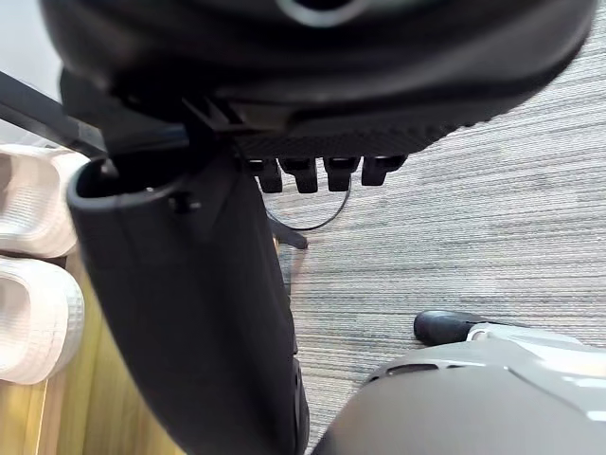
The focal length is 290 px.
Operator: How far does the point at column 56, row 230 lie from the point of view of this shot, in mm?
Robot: 195 mm
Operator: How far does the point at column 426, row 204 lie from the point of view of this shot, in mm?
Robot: 559 mm
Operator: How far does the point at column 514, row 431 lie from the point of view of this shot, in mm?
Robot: 66 mm
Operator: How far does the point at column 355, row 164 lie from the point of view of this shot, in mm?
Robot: 84 mm
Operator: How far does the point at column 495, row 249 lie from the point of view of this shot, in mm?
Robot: 500 mm
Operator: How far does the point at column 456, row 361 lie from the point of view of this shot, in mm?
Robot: 99 mm
